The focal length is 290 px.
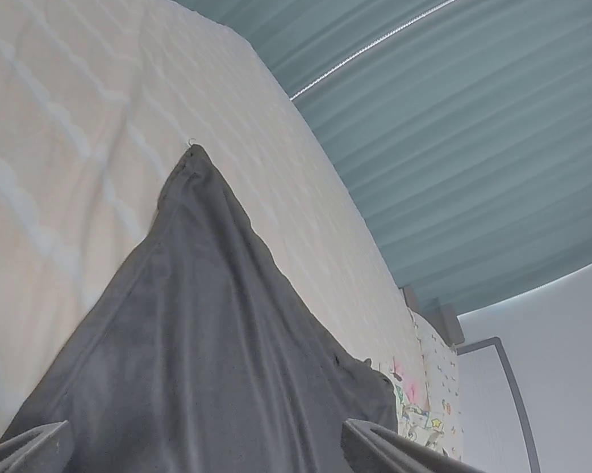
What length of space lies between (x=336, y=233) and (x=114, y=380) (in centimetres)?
66.9

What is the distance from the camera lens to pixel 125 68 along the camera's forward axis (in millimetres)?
282

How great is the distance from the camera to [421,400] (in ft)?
3.319

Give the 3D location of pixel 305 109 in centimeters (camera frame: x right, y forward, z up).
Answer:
(7.0, 152.2, 64.8)

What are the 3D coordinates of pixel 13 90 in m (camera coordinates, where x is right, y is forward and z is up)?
(-0.195, 0.146, 0.123)

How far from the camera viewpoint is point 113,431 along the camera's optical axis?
112 mm

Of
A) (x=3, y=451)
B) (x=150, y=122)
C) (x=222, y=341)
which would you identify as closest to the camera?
(x=3, y=451)

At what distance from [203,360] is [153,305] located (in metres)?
0.056

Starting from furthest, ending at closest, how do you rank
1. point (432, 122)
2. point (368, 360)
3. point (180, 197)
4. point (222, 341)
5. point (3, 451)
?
point (432, 122), point (368, 360), point (180, 197), point (222, 341), point (3, 451)

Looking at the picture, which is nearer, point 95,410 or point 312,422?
point 95,410

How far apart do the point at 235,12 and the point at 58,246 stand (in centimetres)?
166.5

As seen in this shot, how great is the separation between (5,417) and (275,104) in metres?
0.950

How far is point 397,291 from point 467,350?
2.614ft

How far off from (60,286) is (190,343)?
9.9 cm

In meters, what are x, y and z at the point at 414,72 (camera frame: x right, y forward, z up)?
(0.611, 1.401, 0.798)

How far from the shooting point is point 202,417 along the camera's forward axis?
17.0 cm

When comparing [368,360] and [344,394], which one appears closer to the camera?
[344,394]

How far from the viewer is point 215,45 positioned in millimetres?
691

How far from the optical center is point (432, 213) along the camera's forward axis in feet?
5.657

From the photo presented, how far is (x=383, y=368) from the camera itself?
656 mm

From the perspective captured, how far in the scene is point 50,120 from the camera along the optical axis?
0.548 ft

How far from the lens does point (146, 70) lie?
32.4cm

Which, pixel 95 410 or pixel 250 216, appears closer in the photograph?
pixel 95 410
